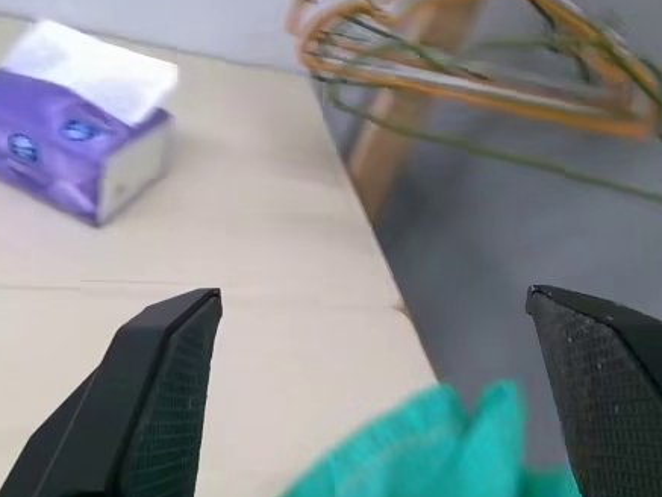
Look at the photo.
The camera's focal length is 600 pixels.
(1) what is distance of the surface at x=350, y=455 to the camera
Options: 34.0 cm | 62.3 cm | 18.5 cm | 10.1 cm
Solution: 34.0 cm
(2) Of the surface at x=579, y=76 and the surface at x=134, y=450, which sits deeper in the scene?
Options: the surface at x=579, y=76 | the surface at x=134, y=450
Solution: the surface at x=579, y=76
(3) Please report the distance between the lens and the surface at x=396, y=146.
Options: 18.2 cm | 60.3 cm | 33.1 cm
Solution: 60.3 cm
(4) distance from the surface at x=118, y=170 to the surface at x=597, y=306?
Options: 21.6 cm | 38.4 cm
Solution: 38.4 cm
